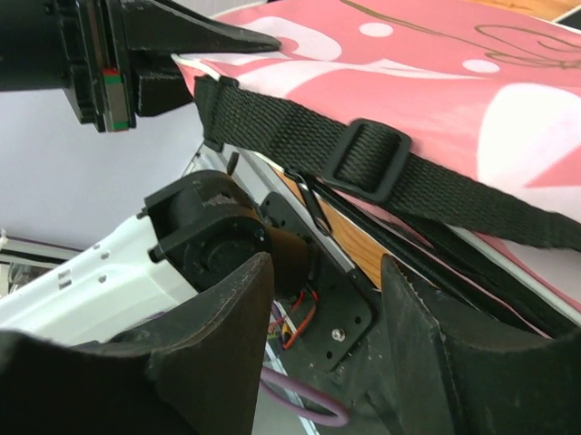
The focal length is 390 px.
Suppose the pink SPORT cover at 548,111 gets nudged to the right in the picture; would it end up more centred?
=> No.
Would cropping away the right half of this picture keep the part of the pink SPORT cover at 548,111 in view?
=> No.
